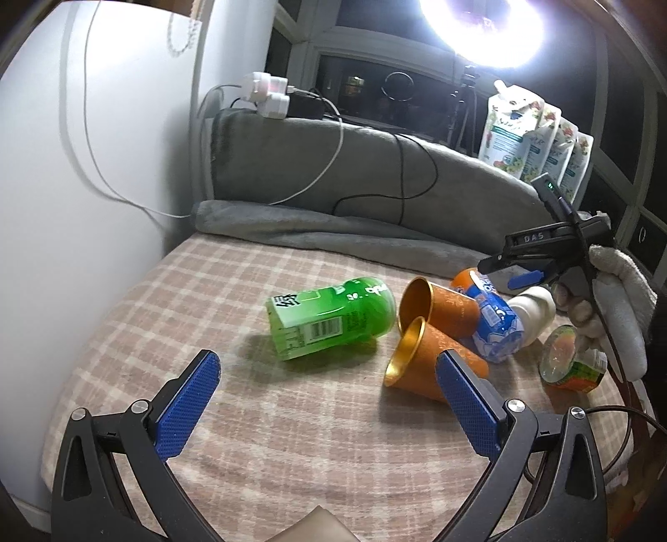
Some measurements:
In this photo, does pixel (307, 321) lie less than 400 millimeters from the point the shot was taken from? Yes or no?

yes

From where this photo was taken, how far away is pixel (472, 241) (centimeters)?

40.7 centimeters

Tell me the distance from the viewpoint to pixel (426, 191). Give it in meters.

0.367 meters

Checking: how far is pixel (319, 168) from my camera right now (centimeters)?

37.8 centimeters

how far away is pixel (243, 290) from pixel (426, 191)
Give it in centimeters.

30.7 centimeters

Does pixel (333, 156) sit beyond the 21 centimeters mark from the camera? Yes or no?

yes

